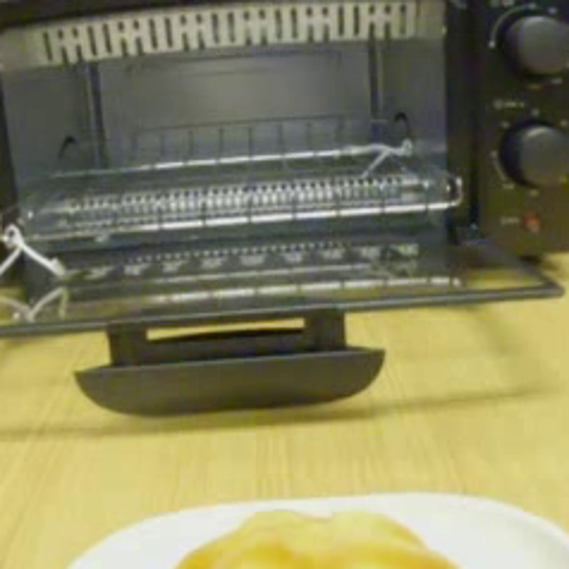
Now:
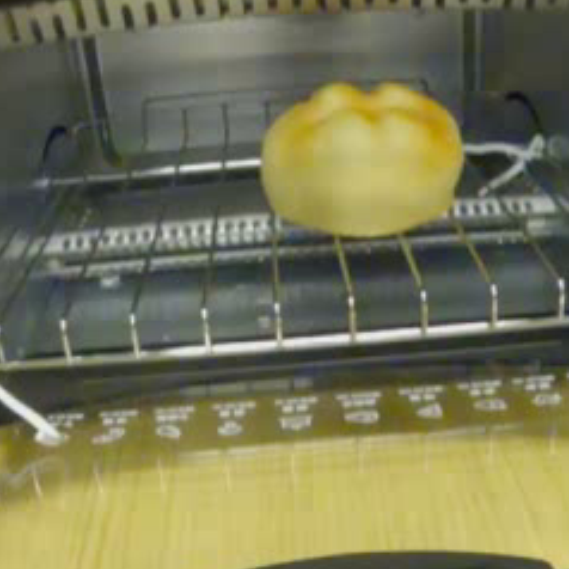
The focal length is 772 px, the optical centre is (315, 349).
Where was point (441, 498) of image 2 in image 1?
hidden
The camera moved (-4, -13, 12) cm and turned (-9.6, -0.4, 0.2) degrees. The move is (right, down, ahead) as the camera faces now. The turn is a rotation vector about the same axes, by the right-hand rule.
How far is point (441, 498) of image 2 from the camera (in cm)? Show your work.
In image 1: hidden, so can't triangulate
Estimated depth ≈ 25.2 cm
